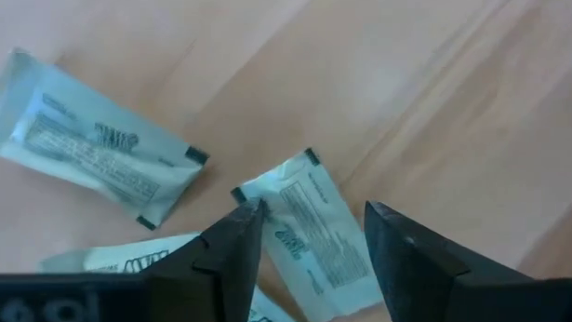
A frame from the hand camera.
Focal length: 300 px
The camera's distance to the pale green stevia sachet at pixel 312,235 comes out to 11 cm.
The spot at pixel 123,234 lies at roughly 11 cm from the camera.
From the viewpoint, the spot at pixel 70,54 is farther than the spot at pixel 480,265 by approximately 4 cm.
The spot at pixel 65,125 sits 9 cm from the camera.
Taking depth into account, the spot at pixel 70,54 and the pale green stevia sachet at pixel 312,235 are 10 cm apart.
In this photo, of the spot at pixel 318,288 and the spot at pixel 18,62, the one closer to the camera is the spot at pixel 18,62.
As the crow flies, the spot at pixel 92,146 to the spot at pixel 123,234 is 3 cm.
